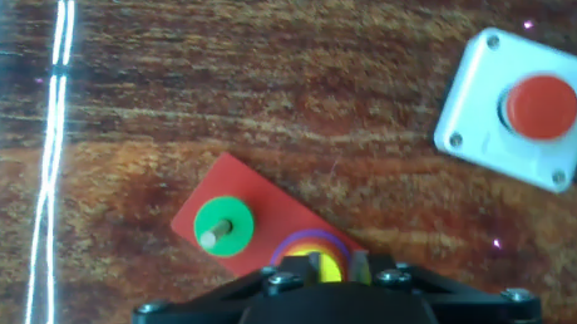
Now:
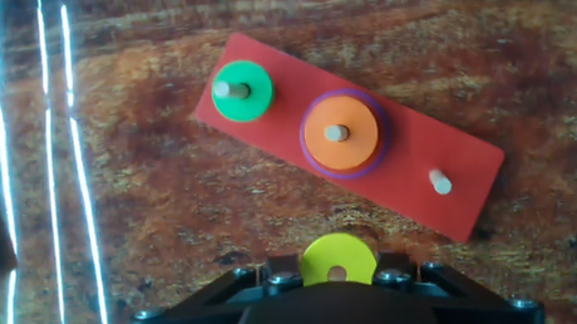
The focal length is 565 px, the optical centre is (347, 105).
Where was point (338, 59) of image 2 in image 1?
[330, 194]
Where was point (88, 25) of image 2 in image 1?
[94, 110]
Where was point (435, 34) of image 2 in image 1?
[424, 190]
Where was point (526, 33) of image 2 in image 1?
[505, 208]
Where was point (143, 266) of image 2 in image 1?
out of view
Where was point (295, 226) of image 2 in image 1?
out of view
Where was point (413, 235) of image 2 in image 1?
out of view
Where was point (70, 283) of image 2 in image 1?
out of view
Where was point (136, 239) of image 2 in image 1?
out of view
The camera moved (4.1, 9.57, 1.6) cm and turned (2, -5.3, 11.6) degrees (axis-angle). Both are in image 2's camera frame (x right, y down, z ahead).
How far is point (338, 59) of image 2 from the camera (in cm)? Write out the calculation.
In image 1: (330, 194)
Lens distortion: small
With the camera's turn undone = (330, 194) rotated by (-2, 5.3, -11.6) degrees = (402, 211)
Disparity in y = 211 - 59 = 152 px
Pixels from centre = 211 - 105 = 106 px
Depth = (focal length × move down - pixels from centre × move ahead) / disparity = (565 × 9.57 - 106 × 1.6) / 152 = (5407.05 - 169.6) / 152 = 5237.45 / 152 = 34.5 cm
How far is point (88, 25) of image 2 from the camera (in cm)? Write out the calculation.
In image 1: (94, 110)
Lens distortion: small
With the camera's turn undone = (94, 110) rotated by (-2, 5.3, -11.6) degrees = (161, 173)
Disparity in y = 173 - 25 = 148 px
Pixels from centre = 173 - 105 = 68 px
Depth = (focal length × move down - pixels from centre × move ahead) / disparity = (565 × 9.57 - 68 × 1.6) / 148 = (5407.05 - 108.8) / 148 = 5298.25 / 148 = 35.8 cm
